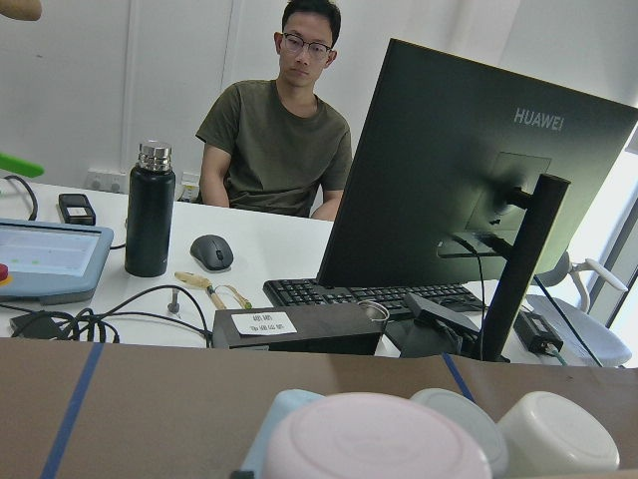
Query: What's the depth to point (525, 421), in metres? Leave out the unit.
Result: 0.260
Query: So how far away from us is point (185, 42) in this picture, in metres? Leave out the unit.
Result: 2.083
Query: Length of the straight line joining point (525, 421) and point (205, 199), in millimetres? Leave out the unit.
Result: 1276
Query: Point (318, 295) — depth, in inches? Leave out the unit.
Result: 32.6
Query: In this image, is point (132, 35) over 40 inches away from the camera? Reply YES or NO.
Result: YES
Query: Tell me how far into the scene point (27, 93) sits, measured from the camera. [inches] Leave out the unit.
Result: 79.9
